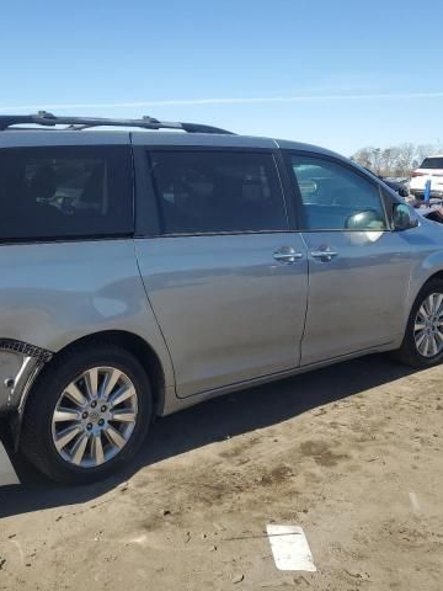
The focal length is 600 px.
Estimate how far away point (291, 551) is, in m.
2.71
